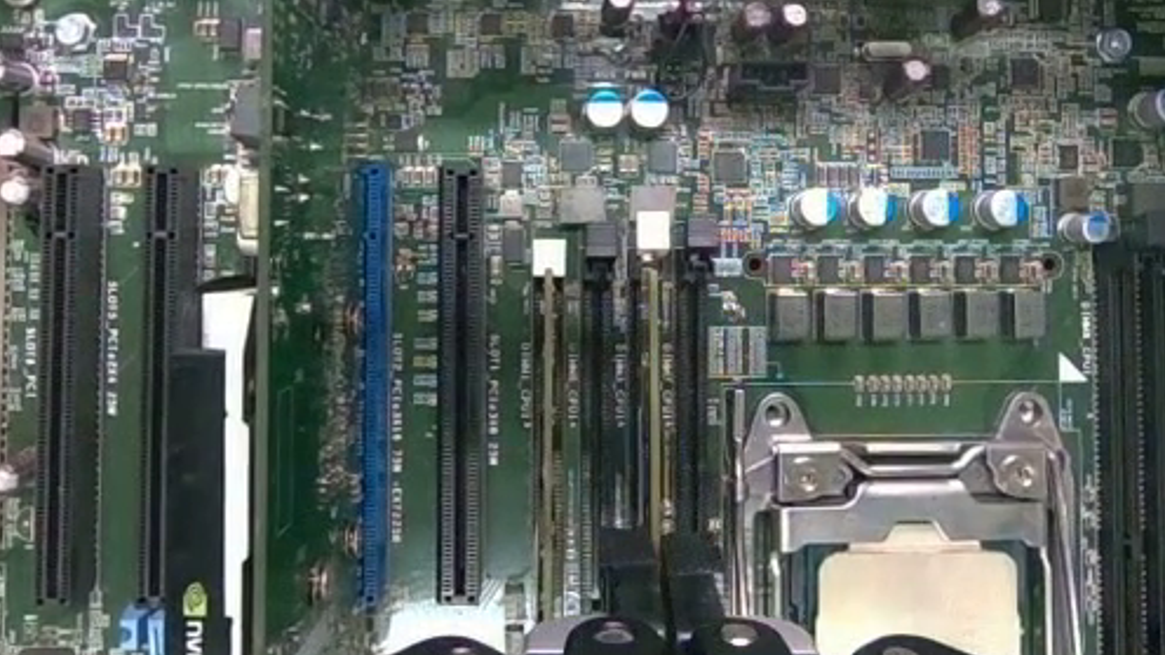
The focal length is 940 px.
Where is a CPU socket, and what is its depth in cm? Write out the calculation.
Pixel: (912, 566)
Edges: (733, 546), (1078, 543)
Size in the image = sqrt((1078 - 733)**2 + (546 - 543)**2) = 345 px
Real size ~ 7.5 cm
Depth = focal length * real size / size in the image = 940 * 7.5 / 345 = 20.4 cm
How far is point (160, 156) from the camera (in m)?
0.200
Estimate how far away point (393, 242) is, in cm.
20.1
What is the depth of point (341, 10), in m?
0.167
